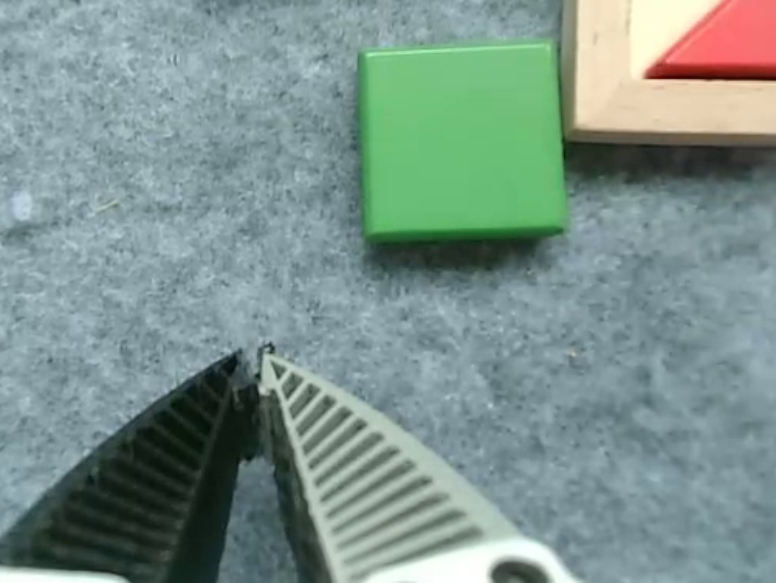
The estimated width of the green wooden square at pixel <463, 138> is 3.5 centimetres.
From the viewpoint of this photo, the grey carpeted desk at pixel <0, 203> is 14.0 centimetres away.
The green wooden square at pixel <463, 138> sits 12.4 centimetres from the camera.
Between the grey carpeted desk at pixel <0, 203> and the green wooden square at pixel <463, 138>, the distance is 9.1 centimetres.
